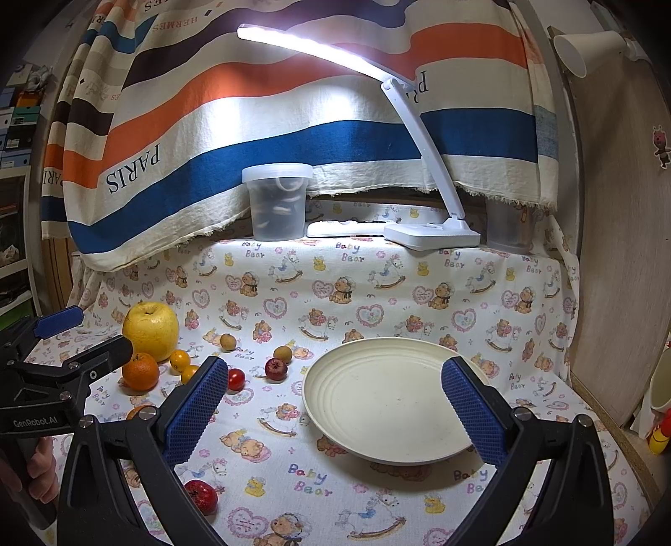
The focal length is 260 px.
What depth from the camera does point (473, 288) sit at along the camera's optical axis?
1.029 feet

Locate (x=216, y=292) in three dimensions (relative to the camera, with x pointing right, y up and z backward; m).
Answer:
(-0.185, -0.015, -0.371)

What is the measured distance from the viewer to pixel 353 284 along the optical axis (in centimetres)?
33.6

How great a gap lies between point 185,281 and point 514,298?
50.4 centimetres

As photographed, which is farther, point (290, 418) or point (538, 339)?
point (538, 339)

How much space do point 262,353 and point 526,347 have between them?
0.376 metres

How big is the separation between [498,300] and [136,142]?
62.2 cm

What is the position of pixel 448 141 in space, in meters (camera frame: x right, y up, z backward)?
(0.148, 0.186, -0.278)

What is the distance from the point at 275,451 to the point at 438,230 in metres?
0.317

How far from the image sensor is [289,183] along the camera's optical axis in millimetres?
329

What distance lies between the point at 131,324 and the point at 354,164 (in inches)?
15.09

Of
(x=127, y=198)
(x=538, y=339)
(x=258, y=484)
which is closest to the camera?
(x=258, y=484)

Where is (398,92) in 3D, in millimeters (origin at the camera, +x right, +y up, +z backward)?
(78, 237, -249)

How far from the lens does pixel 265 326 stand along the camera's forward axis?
36.8 centimetres

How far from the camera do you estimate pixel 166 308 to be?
0.300 m

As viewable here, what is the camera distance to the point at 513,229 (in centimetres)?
30.1

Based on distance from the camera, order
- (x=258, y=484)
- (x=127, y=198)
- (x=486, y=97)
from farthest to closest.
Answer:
(x=127, y=198)
(x=486, y=97)
(x=258, y=484)

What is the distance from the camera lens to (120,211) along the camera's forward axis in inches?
12.41

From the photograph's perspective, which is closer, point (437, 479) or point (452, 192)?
point (437, 479)

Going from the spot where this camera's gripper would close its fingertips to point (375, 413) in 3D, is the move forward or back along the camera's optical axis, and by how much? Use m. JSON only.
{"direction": "forward", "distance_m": 0.097}

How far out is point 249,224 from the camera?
401 mm

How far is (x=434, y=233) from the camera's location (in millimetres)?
305

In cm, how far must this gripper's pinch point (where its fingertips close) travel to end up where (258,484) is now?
13.4

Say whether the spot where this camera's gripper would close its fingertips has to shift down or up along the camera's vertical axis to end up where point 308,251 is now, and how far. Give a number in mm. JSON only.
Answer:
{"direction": "up", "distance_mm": 77}

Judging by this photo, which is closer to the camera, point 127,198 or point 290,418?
point 290,418

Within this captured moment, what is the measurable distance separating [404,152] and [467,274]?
0.747 feet

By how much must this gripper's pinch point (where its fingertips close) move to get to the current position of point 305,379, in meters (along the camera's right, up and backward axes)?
(-0.031, -0.060, -0.116)
